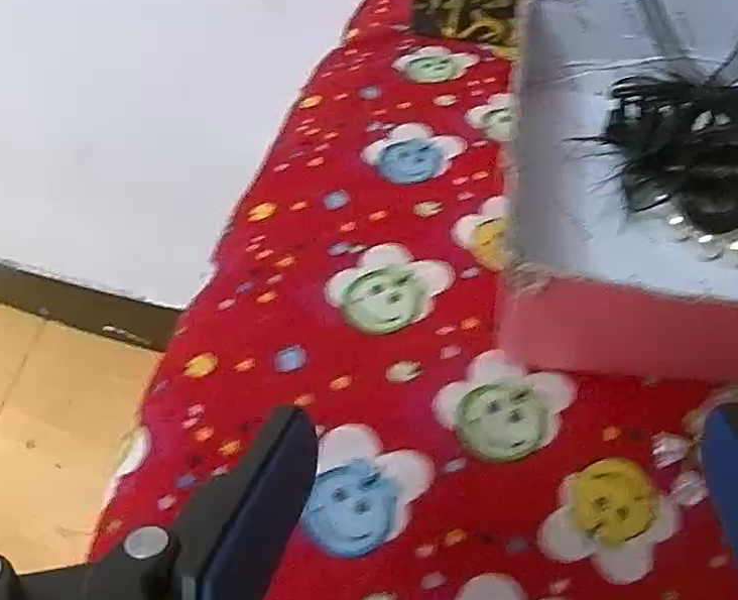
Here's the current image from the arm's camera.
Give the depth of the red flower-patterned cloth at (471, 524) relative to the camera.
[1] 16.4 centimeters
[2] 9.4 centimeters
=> 1
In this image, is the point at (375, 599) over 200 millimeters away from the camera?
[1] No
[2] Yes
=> 1
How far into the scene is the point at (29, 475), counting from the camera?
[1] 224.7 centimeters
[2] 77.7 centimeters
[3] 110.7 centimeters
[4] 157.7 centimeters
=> 2
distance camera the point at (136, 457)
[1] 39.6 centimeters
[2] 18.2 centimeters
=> 2
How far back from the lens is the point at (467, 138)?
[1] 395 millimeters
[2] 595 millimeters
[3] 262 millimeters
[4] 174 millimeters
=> 3
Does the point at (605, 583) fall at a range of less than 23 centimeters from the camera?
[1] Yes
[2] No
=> 1
